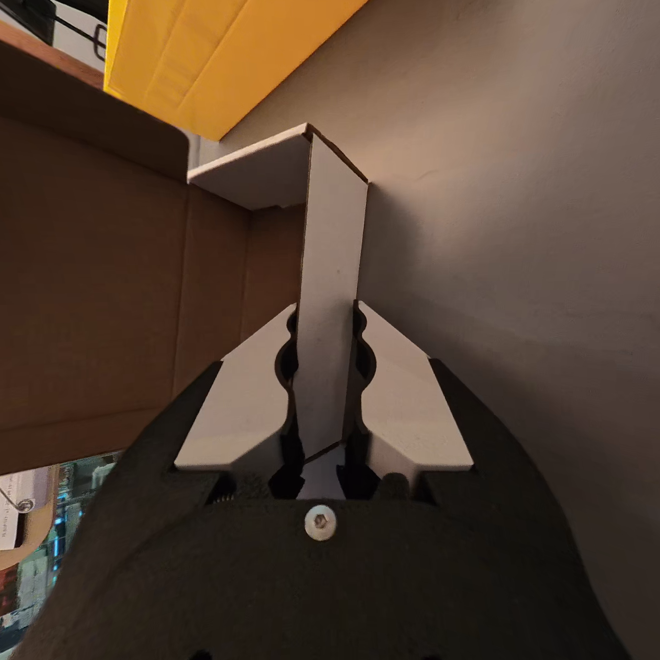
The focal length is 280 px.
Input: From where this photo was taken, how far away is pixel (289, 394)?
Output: 0.081 meters
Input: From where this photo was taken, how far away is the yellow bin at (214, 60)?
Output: 0.205 meters
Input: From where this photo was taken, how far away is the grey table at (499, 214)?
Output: 0.109 meters
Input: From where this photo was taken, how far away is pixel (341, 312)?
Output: 0.145 meters
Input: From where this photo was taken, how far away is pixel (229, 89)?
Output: 0.234 meters
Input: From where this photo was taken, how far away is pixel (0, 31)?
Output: 1.715 meters
